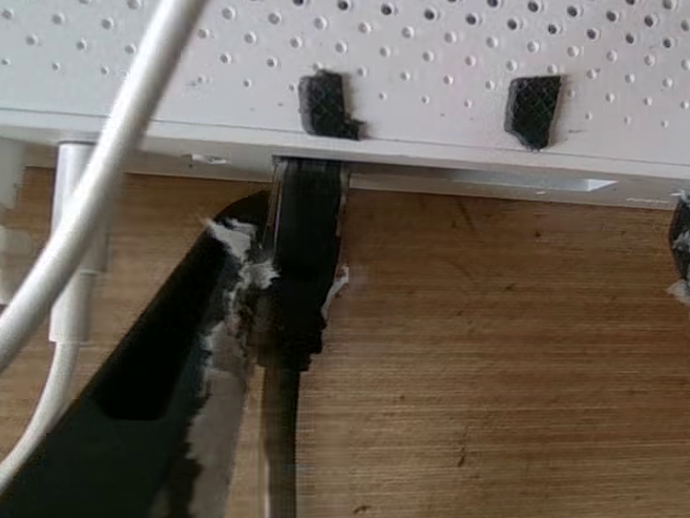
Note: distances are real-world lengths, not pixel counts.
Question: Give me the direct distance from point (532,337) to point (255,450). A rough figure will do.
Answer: about 6 centimeters

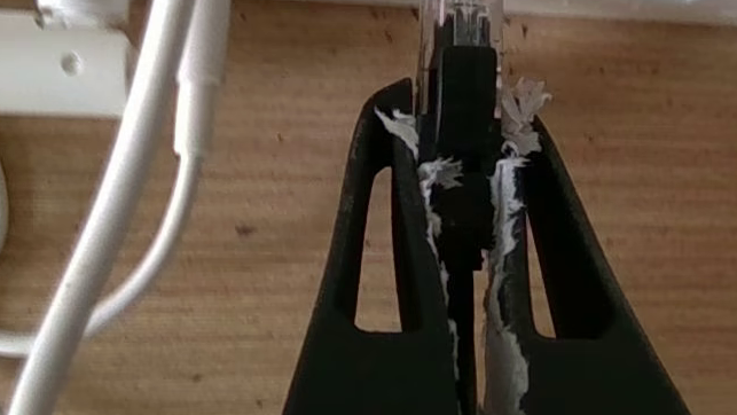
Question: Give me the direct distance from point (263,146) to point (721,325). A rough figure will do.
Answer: about 10 centimeters

